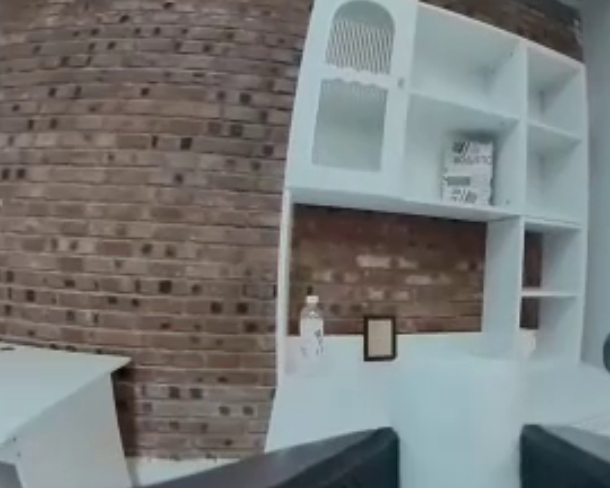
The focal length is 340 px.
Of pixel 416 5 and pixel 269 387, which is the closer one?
pixel 416 5

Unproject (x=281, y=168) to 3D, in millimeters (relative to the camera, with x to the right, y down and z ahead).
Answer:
(-86, -255, 1195)

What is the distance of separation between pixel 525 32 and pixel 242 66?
1.25m

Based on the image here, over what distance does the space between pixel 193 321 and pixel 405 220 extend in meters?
0.81

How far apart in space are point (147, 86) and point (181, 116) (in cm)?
17.7

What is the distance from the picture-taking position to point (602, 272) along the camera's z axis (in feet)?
3.52

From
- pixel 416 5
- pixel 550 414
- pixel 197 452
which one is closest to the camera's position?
pixel 550 414

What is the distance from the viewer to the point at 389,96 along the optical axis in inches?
34.61

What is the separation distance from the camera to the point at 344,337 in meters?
1.10

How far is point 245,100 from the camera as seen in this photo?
1200 millimetres

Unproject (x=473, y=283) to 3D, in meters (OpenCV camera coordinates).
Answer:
(0.628, 0.156, 1.182)

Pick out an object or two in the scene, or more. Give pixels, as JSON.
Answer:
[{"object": "pale cylinder", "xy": [455, 446]}]

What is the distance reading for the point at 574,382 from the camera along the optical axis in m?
0.71

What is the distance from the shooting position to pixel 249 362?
3.879ft

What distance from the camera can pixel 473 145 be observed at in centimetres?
103.5

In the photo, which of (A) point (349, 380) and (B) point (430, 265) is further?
(B) point (430, 265)

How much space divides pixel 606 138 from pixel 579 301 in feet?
2.68

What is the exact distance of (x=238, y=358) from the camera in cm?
118.3
